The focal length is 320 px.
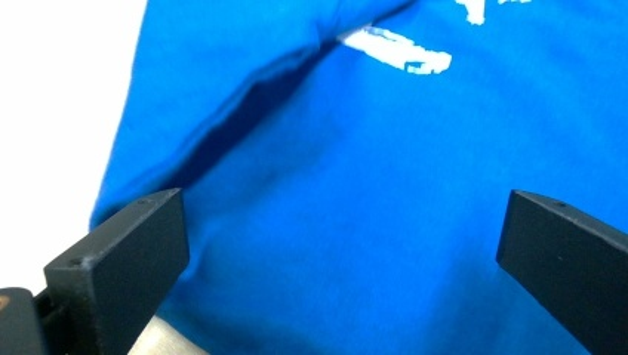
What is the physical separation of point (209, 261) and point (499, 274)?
8.8 cm

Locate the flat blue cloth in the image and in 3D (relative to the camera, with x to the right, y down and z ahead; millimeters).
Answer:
(354, 222), at (14, 15, 109)

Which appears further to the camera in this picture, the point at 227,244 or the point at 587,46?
the point at 587,46

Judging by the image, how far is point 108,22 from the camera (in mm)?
153

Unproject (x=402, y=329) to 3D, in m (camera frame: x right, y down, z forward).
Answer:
(0.026, 0.045, 0.096)

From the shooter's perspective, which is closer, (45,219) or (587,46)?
(45,219)

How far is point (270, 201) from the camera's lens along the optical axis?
11.0cm

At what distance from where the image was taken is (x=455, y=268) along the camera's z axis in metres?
0.102

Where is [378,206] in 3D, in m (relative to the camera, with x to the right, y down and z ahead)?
(0.022, 0.010, 0.112)

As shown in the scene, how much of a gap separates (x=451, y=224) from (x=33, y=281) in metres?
0.132

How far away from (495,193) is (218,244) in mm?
96

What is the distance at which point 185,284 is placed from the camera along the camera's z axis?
0.289 ft

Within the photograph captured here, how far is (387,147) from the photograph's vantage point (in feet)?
0.401

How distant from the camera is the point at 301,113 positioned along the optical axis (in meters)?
0.127

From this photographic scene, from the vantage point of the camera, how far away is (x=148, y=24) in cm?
12.9

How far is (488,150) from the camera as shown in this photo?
12.2cm

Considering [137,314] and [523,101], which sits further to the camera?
[523,101]

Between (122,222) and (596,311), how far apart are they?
9.6cm
